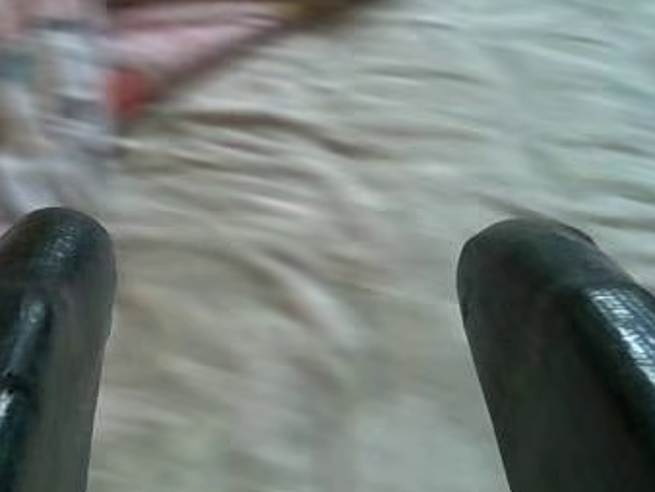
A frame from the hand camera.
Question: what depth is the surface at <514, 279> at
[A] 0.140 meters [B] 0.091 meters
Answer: B

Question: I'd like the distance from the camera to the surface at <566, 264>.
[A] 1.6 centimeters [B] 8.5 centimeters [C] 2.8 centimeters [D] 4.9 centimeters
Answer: B

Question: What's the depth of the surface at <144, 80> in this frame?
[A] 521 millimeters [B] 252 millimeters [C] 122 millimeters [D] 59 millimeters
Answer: A

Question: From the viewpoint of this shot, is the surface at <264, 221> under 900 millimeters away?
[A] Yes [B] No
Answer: A

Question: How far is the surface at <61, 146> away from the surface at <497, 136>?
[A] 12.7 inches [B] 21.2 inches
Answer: A

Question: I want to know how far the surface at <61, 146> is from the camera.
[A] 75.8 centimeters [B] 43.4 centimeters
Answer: B

